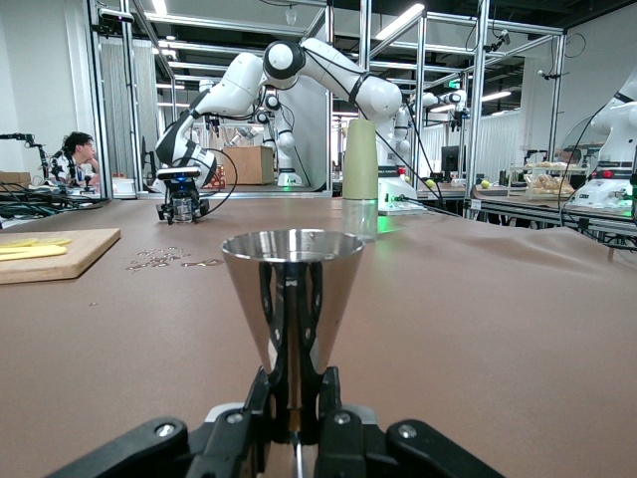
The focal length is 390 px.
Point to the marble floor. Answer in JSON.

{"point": null}

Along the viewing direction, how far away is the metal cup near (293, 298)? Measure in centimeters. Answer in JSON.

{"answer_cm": 10.8}

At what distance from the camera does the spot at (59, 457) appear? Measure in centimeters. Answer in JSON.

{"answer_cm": 18.8}

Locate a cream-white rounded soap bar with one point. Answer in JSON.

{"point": null}

